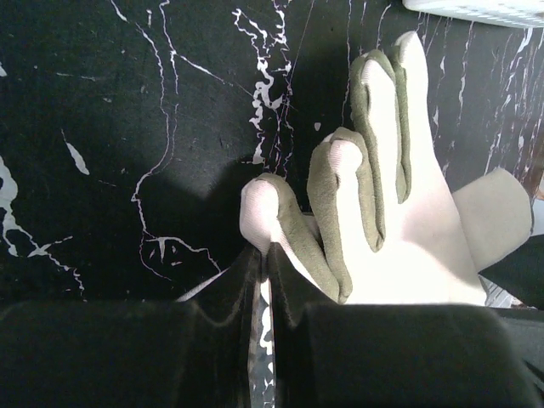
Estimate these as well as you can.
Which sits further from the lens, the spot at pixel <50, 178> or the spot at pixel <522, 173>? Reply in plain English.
Looks like the spot at pixel <522, 173>.
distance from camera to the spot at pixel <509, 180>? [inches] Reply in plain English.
Maybe 8 inches.
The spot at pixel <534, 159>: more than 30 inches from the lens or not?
No.
